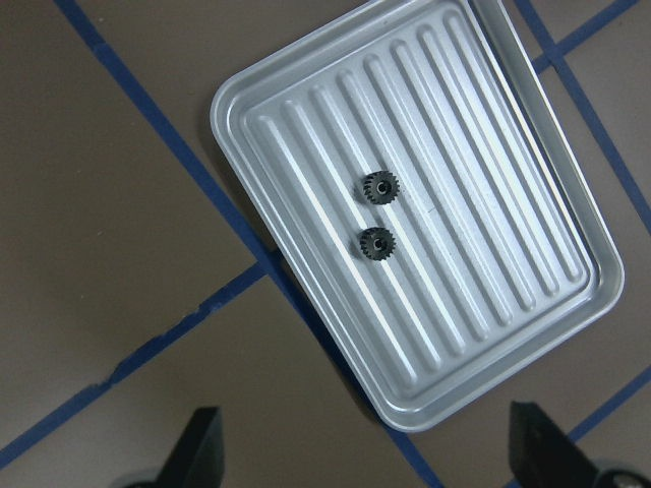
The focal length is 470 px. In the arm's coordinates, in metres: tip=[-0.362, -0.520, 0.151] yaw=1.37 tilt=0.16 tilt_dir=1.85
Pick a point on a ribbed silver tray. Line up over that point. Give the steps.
Ribbed silver tray: pixel (508, 153)
Going straight down, the gripper lands at: (313, 323)
Error right in the image ≈ 0.133 m
Error up in the image ≈ 0.111 m
Image right, in the arm's axes = (cos(yaw), sin(yaw)) = (cos(1.37), sin(1.37)) = (0.199, 0.980)
Image up, in the arm's axes = (-sin(yaw), cos(yaw)) = (-0.980, 0.199)
Move = error right × image right + error up × image up = 0.133 × (0.199, 0.980) + 0.111 × (-0.980, 0.199) = (-0.082, 0.152) m
New position = tip + move = (-0.362, -0.520) + (-0.082, 0.152) = (-0.444, -0.368) m
Distance to move = √((-0.082)² + 0.152²) = 0.173 m
Lined up to begin with (within 0.02 m)? 0.173 ≥ 0.02, so no
